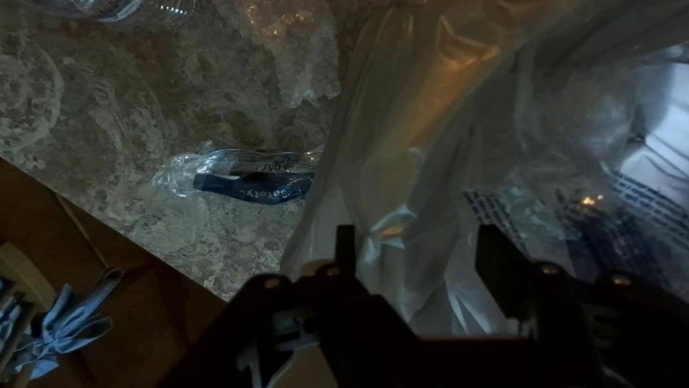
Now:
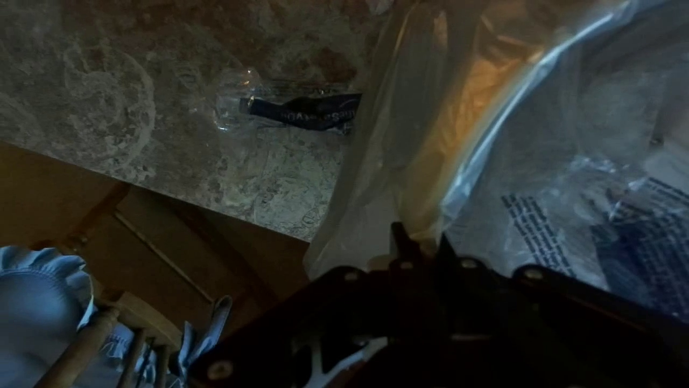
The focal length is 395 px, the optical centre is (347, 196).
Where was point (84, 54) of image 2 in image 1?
[1, 36]
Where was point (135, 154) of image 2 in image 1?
[28, 143]
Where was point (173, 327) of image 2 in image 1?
[48, 288]
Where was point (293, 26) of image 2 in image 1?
[214, 82]
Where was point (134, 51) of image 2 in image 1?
[52, 50]
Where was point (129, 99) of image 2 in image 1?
[36, 92]
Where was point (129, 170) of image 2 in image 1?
[18, 155]
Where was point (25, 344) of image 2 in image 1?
out of view
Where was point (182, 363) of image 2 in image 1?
[46, 325]
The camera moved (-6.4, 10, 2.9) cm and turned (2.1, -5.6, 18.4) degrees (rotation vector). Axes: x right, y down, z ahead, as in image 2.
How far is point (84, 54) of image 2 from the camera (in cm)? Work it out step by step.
In image 1: (1, 36)
Lens distortion: small
Without the rotation = (1, 36) rotated by (-2.1, 5.6, -18.4) degrees = (39, 165)
Disparity in y = 165 − 54 = 111 px
Pixels from centre = 165 − 196 = -31 px
Depth = (focal length × move down − pixels from centre × move ahead) ÷ disparity = (395 × 10 − (-31) × 2.9) ÷ 111 = (3950 − (-89.9)) ÷ 111 = 4039.9 ÷ 111 = 36.4 cm
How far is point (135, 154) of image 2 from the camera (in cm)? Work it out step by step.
In image 1: (28, 143)
Lens distortion: small
Without the rotation = (28, 143) rotated by (-2.1, 5.6, -18.4) degrees = (89, 251)
Disparity in y = 251 − 154 = 97 px
Pixels from centre = 251 − 196 = 55 px
Depth = (focal length × move down − pixels from centre × move ahead) ÷ disparity = (395 × 10 − 55 × 2.9) ÷ 97 = (3950 − 159.5) ÷ 97 = 3790.5 ÷ 97 = 39.1 cm
